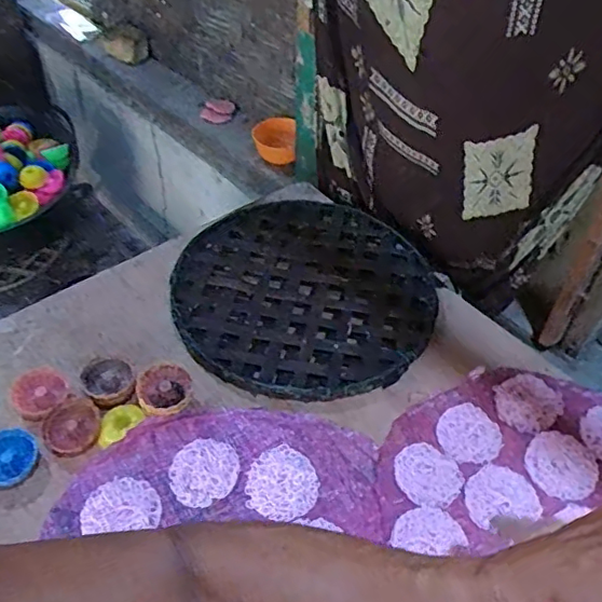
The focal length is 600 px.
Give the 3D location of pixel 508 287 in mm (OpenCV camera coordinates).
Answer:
(282, -18, 820)

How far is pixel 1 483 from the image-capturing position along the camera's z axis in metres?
0.603

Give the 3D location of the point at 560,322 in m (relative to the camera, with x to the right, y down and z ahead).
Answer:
(0.355, 0.029, 0.826)

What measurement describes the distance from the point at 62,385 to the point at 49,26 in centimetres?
118.3

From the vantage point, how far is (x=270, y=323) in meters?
0.771

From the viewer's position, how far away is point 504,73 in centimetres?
67.5

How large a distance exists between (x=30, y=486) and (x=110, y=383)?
12.9 centimetres

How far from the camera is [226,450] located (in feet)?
2.134

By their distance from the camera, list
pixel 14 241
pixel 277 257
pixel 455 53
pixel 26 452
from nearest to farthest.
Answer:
1. pixel 26 452
2. pixel 455 53
3. pixel 277 257
4. pixel 14 241

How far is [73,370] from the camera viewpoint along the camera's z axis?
685 mm

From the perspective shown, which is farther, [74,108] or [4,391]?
[74,108]

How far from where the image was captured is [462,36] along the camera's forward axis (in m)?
0.693

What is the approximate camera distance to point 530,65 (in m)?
0.643

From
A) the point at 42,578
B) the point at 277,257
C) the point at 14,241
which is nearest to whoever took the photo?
the point at 42,578

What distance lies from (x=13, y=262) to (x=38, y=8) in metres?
0.695

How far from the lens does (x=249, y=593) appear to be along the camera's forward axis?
356 millimetres

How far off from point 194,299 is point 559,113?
47.8cm

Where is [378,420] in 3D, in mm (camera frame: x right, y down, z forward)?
(89, 137, 696)

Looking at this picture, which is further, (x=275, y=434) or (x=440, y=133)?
(x=440, y=133)

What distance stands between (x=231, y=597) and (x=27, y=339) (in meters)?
0.489

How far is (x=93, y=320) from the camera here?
0.756 metres

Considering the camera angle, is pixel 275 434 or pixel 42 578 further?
pixel 275 434

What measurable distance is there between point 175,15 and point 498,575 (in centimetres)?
122.1
